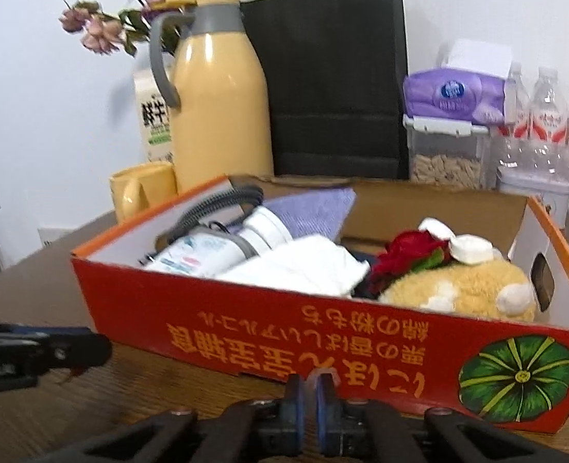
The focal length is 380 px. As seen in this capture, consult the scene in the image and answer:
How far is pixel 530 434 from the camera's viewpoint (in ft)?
0.492

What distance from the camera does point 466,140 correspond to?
1.453ft

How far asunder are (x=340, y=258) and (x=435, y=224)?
70 millimetres

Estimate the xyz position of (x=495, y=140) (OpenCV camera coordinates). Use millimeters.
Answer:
(311, -148, 504)

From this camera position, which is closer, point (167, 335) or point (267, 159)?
point (167, 335)

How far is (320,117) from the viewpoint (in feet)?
1.808

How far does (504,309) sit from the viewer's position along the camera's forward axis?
0.616 ft

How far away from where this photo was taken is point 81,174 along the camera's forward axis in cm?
99.6

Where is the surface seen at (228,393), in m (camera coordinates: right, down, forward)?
(-0.034, 0.094, 0.209)

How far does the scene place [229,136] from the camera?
0.478 metres

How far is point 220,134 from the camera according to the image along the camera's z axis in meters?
0.475

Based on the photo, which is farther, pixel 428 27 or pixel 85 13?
pixel 85 13

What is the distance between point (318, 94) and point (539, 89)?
0.345m

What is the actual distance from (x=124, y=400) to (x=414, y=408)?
0.172m

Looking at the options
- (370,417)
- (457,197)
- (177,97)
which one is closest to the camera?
(370,417)

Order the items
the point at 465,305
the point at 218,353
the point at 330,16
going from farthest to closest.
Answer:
the point at 330,16
the point at 218,353
the point at 465,305

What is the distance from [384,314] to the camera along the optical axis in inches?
6.30

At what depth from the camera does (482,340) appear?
145 mm

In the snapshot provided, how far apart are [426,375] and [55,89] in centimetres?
118.8

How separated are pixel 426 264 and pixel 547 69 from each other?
471 mm

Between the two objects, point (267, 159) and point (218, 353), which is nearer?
point (218, 353)

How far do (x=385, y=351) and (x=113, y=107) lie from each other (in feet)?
3.020

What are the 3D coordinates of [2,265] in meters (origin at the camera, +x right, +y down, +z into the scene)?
(-1.367, 0.098, 1.483)
